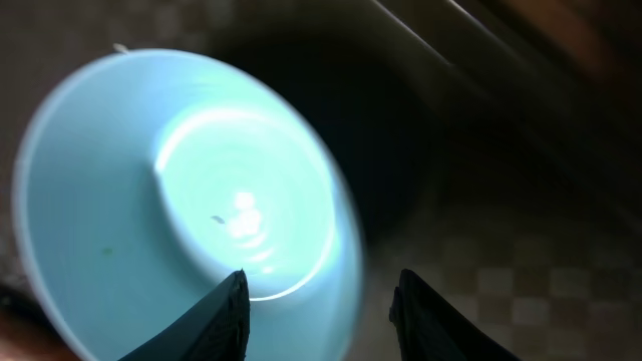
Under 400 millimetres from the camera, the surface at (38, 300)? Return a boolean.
True
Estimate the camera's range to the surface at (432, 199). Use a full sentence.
The image puts the surface at (432, 199) at a depth of 124 millimetres.
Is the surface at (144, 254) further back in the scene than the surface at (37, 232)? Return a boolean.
True
